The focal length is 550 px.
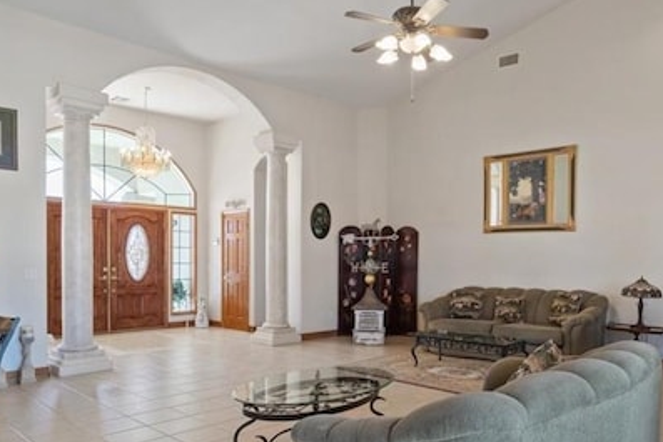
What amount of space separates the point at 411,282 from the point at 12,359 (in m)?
5.53

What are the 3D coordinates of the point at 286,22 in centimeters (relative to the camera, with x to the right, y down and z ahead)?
(-51, -235, 687)

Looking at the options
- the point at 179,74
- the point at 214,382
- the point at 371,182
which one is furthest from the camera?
the point at 371,182

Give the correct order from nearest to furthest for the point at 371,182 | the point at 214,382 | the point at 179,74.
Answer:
1. the point at 214,382
2. the point at 179,74
3. the point at 371,182

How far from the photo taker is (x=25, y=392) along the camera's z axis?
17.7 ft

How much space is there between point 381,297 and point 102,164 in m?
5.34

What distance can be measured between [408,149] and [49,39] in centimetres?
515

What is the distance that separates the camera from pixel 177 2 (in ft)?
20.7

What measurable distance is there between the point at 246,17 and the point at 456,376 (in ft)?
15.5

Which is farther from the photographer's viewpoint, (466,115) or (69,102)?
(466,115)

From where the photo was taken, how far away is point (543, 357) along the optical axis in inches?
102

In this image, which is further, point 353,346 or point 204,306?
point 204,306

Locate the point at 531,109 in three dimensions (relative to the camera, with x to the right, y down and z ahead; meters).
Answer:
(2.82, -1.56, 7.62)

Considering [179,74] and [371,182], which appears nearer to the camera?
[179,74]

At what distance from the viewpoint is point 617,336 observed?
6.58 metres

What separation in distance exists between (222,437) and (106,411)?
138 cm

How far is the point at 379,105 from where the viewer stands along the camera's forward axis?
9.49 m

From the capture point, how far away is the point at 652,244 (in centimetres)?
636

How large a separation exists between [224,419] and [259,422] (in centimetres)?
33

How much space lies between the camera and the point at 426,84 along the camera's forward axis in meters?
8.96

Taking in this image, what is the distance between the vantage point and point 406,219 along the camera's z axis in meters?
9.08

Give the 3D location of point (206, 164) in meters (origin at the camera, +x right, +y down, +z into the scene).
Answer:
(-2.39, -1.07, 11.10)

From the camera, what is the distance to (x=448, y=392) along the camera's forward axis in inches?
199
